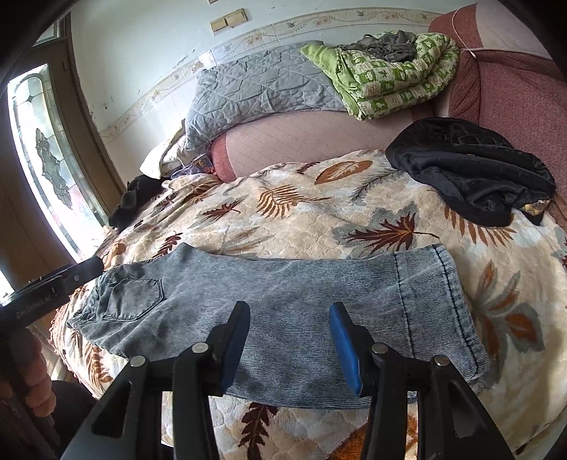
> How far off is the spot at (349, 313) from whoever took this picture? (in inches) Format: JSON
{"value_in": 7.7}
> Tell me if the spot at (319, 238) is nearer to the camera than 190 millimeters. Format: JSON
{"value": false}
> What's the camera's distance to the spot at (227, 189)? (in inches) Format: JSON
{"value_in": 25.1}
